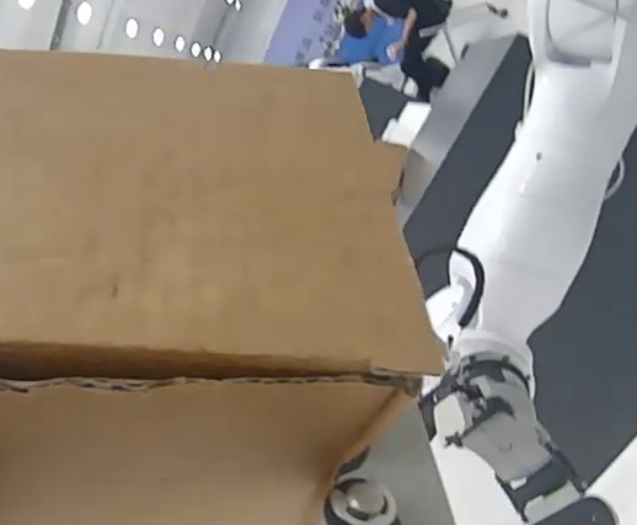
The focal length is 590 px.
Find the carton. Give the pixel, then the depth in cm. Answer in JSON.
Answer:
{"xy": [149, 272], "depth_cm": 8.4}

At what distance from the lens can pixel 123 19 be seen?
322.00 inches

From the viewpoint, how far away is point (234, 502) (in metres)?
0.11

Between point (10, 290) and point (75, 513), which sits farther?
point (75, 513)

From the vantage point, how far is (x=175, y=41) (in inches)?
344.03

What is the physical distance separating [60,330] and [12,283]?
0.01 metres

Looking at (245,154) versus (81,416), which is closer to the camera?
(81,416)

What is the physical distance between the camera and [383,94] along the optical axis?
4.07 metres

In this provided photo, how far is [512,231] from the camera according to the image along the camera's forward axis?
0.56 meters

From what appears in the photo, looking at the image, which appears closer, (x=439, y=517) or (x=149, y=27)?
(x=439, y=517)

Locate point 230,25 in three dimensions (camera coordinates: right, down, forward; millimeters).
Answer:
(-1233, -3333, 8720)

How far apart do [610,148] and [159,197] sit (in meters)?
0.54

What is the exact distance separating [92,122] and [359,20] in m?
5.75

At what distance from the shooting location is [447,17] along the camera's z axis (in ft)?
17.19

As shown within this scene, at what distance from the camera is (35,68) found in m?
0.11

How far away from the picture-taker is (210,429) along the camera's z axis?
87 millimetres

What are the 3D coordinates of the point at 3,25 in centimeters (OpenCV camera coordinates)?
(-372.5, -295.8, 675.7)

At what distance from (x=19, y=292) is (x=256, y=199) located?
0.04 metres
